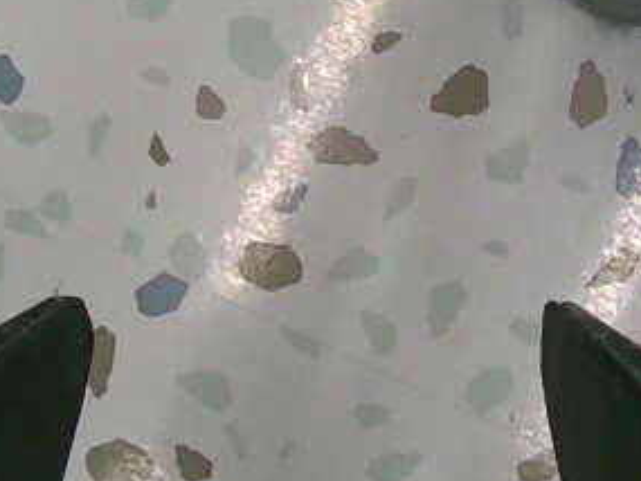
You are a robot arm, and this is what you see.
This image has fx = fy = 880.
depth at pixel (181, 423) ... 25.9 centimetres
camera-to-pixel (565, 111) distance ... 26.3 centimetres
greater camera distance (pixel (574, 389), pixel (468, 288)) ... pixel (468, 288)
pixel (77, 279) depth value ... 26.2 centimetres
measured depth of pixel (172, 396) ... 25.9 centimetres
estimated depth of pixel (86, 437) ... 25.9 centimetres
d(pixel (172, 396), pixel (468, 288)) ... 9.2 centimetres
